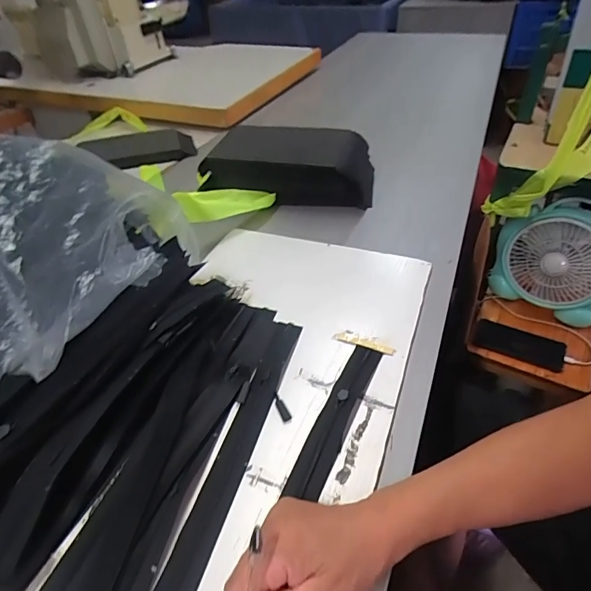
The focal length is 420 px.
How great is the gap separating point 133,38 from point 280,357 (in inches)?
47.35

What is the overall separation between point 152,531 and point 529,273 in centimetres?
86.0

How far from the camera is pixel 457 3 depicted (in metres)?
2.19

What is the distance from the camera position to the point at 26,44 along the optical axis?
4.644ft

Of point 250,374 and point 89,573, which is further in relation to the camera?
point 250,374

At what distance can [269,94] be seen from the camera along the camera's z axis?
3.916ft

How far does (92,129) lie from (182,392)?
0.97 meters

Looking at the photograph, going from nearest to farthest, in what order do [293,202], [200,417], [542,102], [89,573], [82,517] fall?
1. [89,573]
2. [82,517]
3. [200,417]
4. [293,202]
5. [542,102]

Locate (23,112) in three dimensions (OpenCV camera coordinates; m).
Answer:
(-0.840, -0.566, 1.290)

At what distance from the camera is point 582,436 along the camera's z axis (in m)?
0.33

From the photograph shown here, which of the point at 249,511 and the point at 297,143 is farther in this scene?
the point at 297,143

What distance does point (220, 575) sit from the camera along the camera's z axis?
311mm

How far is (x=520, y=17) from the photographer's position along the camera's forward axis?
1999 mm

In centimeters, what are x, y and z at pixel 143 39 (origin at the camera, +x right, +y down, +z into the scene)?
(-44.5, -75.1, 122.1)

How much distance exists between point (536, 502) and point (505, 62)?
96.45 inches

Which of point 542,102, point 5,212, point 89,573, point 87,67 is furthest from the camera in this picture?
point 87,67

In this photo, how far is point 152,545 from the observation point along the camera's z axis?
0.33 m

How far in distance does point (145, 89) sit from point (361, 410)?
120.6cm

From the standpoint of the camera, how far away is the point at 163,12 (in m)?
1.41

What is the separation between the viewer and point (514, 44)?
82.85 inches

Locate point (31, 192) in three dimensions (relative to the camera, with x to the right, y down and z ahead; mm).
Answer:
(-307, -120, 485)

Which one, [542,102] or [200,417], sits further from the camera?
[542,102]

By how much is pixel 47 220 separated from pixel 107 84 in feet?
3.05
